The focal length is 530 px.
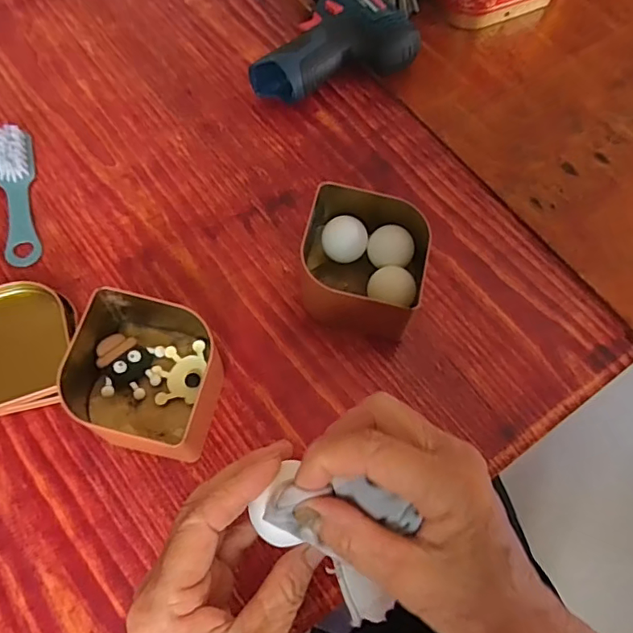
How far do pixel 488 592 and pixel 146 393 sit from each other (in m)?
0.290

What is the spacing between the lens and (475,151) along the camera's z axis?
0.523 meters

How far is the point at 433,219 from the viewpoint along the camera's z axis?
49.1 cm

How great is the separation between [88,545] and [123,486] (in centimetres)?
4.4

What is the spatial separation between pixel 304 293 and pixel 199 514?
0.255 metres

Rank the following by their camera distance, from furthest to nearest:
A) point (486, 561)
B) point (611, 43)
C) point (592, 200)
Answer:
1. point (611, 43)
2. point (592, 200)
3. point (486, 561)

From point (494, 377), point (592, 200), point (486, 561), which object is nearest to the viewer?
point (486, 561)

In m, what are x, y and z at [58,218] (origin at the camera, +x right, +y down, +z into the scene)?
(-0.230, -0.087, 0.475)

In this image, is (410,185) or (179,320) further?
(410,185)

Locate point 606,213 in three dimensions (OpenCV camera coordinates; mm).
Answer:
(266, -94, 481)

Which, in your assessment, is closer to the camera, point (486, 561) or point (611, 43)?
point (486, 561)

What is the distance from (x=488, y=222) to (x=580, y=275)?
0.307 feet

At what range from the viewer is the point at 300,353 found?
0.431 meters

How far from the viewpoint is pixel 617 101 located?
0.545 metres

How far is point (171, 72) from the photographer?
557mm

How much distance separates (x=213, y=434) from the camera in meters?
0.400

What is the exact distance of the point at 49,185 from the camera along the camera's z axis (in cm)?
49.1

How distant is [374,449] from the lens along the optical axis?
209mm

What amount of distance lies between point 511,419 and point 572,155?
278mm

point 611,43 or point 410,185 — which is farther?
point 611,43

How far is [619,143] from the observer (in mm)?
519

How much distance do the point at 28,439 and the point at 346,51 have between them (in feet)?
1.470

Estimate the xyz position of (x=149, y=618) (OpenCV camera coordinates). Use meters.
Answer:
(-0.065, 0.117, 0.204)
